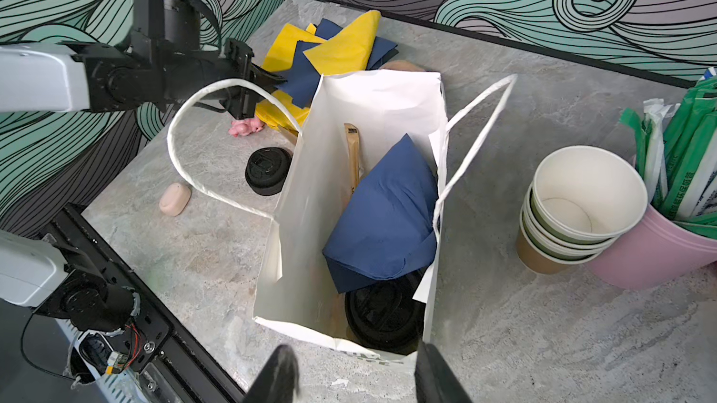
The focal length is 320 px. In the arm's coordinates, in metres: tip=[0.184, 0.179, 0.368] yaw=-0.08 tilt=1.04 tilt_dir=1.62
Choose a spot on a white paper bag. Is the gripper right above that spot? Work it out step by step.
White paper bag: at (328, 174)
Going straight down, the gripper lands at: (409, 386)
Gap right in the picture ~ -0.056 m
Gap up in the picture ~ 0.173 m
Picture right, in the arm's axes = (cos(yaw), sin(yaw)) = (cos(-0.08), sin(-0.08)) = (0.997, -0.080)
Picture up, in the arm's axes = (-sin(yaw), cos(yaw)) = (0.080, 0.997)
Move = gap right * picture right + gap up * picture up = -0.056 * (0.997, -0.080) + 0.173 * (0.080, 0.997) = (-0.042, 0.177) m
Target = tip + move = (0.184, 0.179) + (-0.042, 0.177) = (0.142, 0.356) m
Distance to move = sqrt((-0.042)**2 + 0.177**2) = 0.182 m
Lined up (within 0.02 m)? 0.182 >= 0.02, so no
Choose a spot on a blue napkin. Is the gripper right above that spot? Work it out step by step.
Blue napkin: at (387, 219)
Going straight down, the gripper lands at: (409, 386)
Gap right in the picture ~ 0.003 m
Gap up in the picture ~ 0.115 m
Picture right, in the arm's axes = (cos(yaw), sin(yaw)) = (cos(-0.08), sin(-0.08)) = (0.997, -0.080)
Picture up, in the arm's axes = (-sin(yaw), cos(yaw)) = (0.080, 0.997)
Move = gap right * picture right + gap up * picture up = 0.003 * (0.997, -0.080) + 0.115 * (0.080, 0.997) = (0.012, 0.114) m
Target = tip + move = (0.184, 0.179) + (0.012, 0.114) = (0.196, 0.293) m
Distance to move = sqrt(0.012**2 + 0.114**2) = 0.115 m
Lined up (within 0.02 m)? 0.115 >= 0.02, so no
